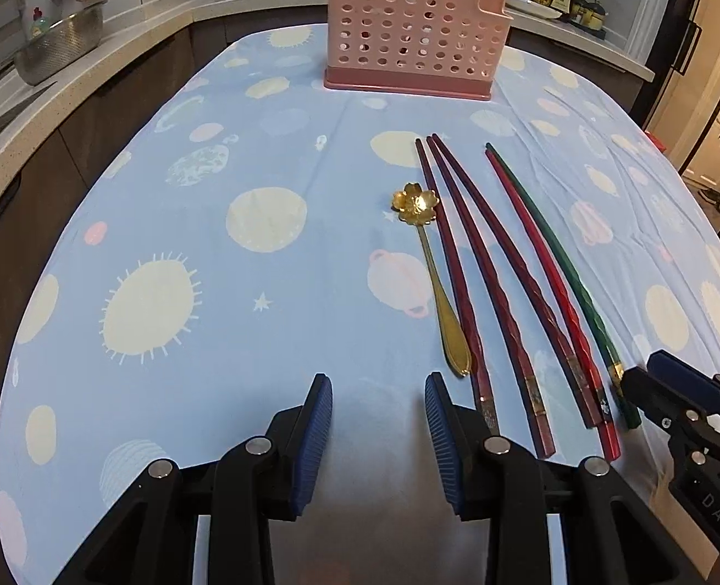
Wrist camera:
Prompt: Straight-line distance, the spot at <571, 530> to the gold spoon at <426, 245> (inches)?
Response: 6.2

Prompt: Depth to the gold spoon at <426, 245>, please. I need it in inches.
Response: 7.4

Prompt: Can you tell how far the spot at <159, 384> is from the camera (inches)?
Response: 5.4

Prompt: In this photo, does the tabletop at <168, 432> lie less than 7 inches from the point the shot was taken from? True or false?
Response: True.

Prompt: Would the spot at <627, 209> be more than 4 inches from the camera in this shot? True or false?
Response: True.

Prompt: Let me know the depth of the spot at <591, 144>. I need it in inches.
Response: 11.3

